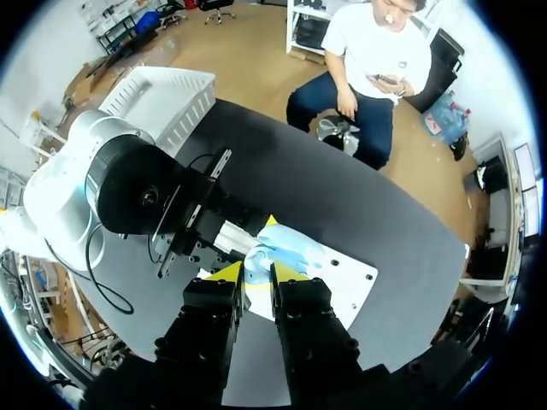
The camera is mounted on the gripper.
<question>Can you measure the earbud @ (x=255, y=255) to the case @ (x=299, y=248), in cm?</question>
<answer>Roughly 2.8 centimeters in a straight line.</answer>
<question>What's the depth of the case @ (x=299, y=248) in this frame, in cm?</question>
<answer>Roughly 11.1 centimeters from the viewpoint.</answer>
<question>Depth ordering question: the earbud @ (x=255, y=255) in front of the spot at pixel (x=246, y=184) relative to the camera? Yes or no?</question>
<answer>Yes</answer>
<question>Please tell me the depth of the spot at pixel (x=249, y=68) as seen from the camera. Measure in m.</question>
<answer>1.349 meters from the camera.</answer>
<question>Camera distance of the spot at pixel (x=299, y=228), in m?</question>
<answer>About 0.304 meters from the camera.</answer>
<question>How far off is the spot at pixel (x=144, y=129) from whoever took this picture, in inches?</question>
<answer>Estimated at 14.4 inches.</answer>
